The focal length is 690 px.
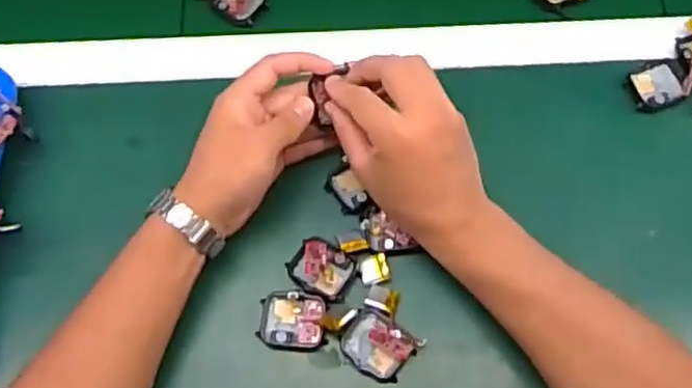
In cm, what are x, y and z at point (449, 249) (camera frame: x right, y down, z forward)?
(6.6, 3.5, 43.9)

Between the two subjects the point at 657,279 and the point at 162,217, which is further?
the point at 657,279

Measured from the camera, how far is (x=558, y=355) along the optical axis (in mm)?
412

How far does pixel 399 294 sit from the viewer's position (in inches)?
18.97

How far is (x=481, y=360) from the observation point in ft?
1.517

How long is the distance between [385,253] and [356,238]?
2.4 centimetres

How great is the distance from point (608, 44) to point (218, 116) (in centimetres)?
31.8

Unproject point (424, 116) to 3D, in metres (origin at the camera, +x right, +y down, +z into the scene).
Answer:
(0.049, -0.048, 0.424)

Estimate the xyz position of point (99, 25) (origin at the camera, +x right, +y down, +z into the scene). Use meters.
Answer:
(-0.261, -0.179, 0.737)

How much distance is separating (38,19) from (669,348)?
0.632 m

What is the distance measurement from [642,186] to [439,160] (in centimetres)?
19.6

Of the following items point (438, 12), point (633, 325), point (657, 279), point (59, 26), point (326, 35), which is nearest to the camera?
point (633, 325)

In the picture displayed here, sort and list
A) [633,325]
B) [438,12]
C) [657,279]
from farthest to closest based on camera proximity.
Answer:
1. [438,12]
2. [657,279]
3. [633,325]

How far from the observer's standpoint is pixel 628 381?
390mm

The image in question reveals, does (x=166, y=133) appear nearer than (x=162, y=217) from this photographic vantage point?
No

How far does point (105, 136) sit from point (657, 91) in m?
0.428

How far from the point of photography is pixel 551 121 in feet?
1.728

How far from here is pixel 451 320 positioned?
473 mm

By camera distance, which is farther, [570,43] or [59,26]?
[59,26]

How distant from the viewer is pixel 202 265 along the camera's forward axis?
47.2cm

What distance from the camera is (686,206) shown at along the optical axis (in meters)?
0.513

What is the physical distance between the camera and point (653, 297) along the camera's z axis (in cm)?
49.7

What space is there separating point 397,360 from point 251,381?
0.327 ft
